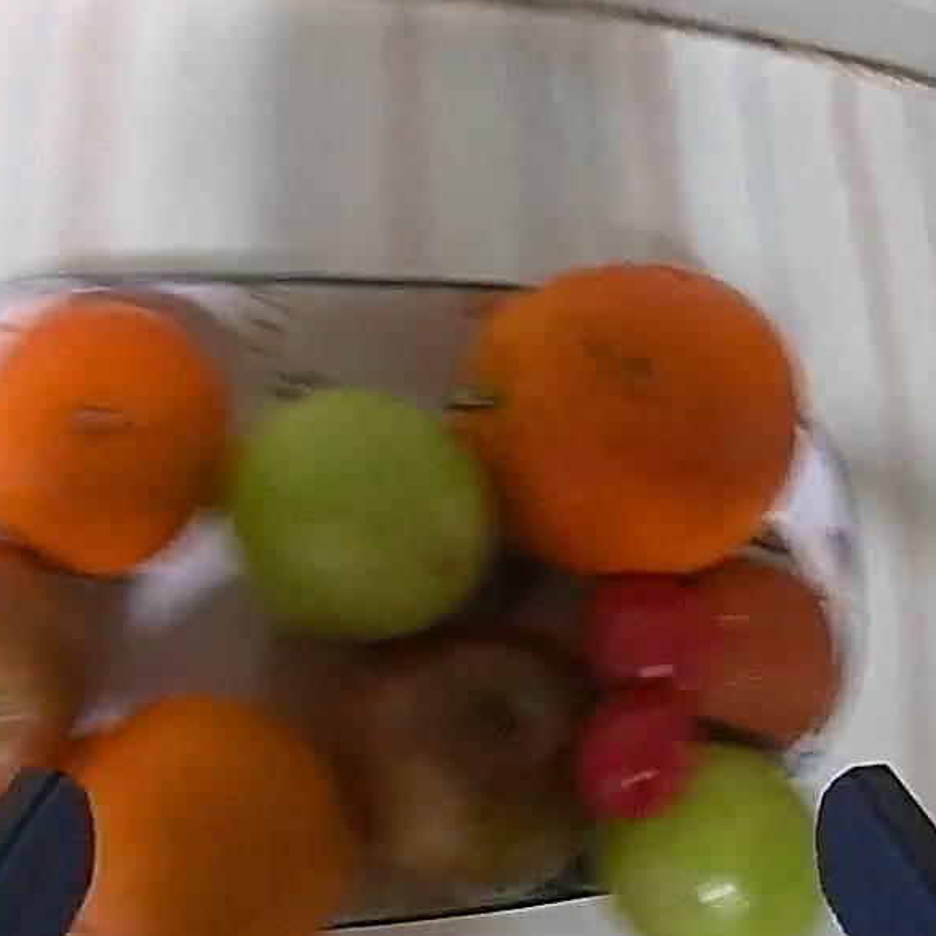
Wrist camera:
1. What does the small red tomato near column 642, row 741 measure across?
The width across the small red tomato near column 642, row 741 works out to 0.024 m.
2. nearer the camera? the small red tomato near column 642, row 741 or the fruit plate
Between the small red tomato near column 642, row 741 and the fruit plate, the one more in the foreground is the small red tomato.
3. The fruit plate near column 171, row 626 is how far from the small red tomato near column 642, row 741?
The 3D distance between the small red tomato near column 642, row 741 and the fruit plate near column 171, row 626 comes to 0.115 m.
